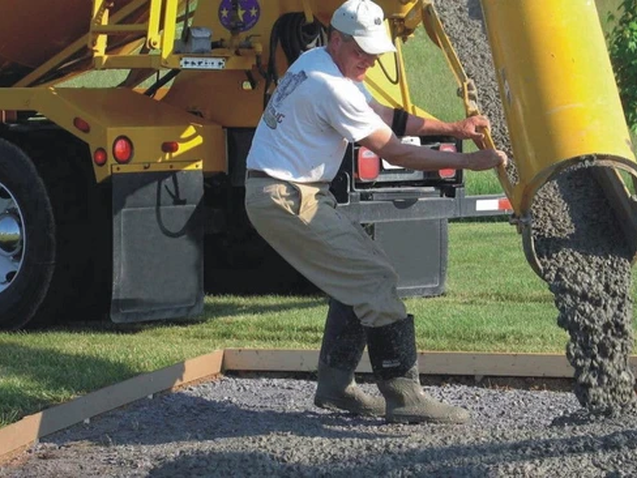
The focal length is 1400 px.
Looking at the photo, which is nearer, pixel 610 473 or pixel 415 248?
pixel 610 473

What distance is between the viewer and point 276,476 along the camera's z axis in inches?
210

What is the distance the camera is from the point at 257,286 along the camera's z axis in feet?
35.8

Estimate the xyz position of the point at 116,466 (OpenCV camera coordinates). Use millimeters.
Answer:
(-839, 948, 5835)

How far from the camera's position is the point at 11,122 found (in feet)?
31.3

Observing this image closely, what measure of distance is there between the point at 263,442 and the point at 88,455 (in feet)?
2.55

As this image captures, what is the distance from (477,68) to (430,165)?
6.74 feet

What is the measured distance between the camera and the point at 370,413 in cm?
677

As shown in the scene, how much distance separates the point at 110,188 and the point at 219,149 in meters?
0.78

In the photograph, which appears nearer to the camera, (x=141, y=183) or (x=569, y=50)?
(x=569, y=50)

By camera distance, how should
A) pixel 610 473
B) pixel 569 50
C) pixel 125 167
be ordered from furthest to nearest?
pixel 125 167 → pixel 569 50 → pixel 610 473

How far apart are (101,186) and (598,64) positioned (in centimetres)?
391

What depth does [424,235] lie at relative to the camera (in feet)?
32.4

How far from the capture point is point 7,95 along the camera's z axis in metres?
9.32

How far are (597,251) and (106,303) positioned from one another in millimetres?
4159

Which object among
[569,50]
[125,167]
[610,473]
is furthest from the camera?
[125,167]

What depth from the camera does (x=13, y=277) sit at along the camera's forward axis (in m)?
9.39

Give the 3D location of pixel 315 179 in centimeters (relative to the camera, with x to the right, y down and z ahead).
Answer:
(-1, -27, 635)

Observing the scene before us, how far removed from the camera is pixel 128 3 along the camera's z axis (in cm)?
927

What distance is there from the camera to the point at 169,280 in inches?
339

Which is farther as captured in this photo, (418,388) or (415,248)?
(415,248)

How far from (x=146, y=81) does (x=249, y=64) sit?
3.35 feet

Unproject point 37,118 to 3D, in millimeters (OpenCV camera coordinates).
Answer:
(-1918, -823, 9573)
